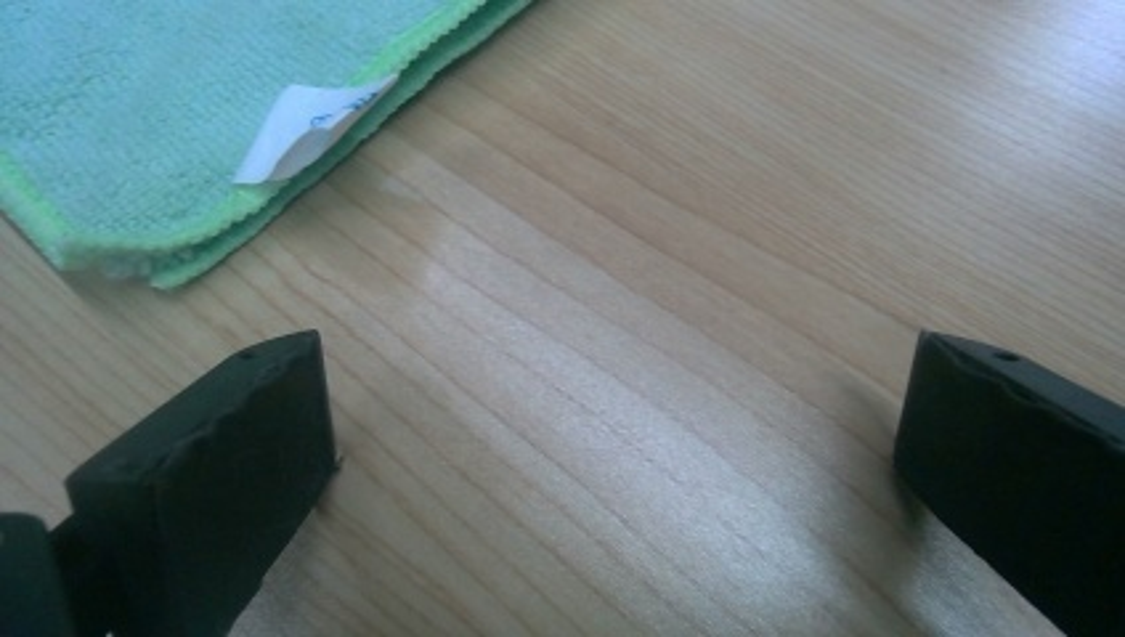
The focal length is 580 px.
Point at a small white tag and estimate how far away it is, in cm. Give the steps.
Position in the image: (314, 112)
Edge pixels: (282, 95), (331, 144)
Size in pixels = √((331 - 282)² + (144 - 95)²) = 69 px
Real size ≈ 1.4 cm
Distance from the camera = focal length · real size / size in pixels = 580 · 1.4 / 69 = 11.8 cm
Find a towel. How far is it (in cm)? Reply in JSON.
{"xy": [141, 83], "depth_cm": 12.2}
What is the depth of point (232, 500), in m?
0.06
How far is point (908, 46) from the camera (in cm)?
14.0
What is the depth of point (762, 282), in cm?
11.1
